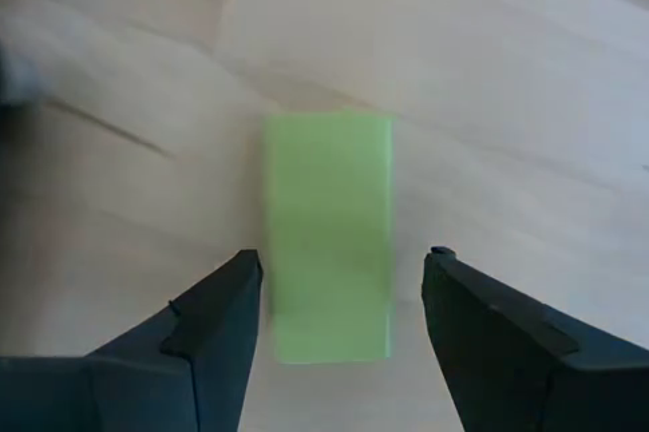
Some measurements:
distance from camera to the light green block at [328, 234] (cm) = 10.3
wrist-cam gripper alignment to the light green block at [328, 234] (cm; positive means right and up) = (-0.2, 1.2)
